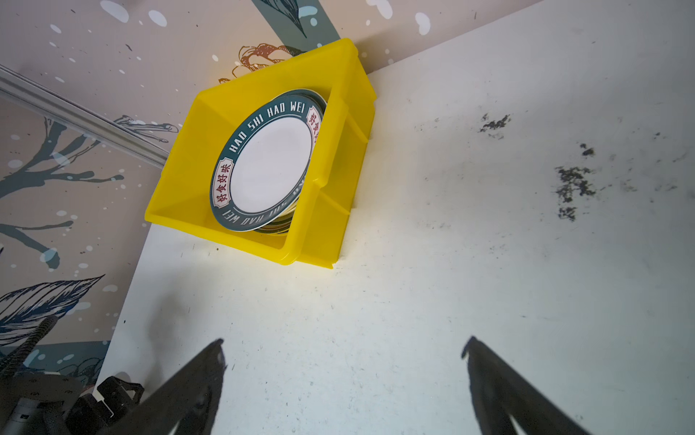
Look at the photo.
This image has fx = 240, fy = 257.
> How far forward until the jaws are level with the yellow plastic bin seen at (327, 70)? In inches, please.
11.6 inches
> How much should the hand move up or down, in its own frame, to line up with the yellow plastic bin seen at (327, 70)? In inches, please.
up by 4.0 inches
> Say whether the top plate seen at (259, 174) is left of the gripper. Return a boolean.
true
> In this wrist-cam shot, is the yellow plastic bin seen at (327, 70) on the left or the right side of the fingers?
left
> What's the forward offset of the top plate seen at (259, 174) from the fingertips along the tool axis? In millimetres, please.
245 millimetres
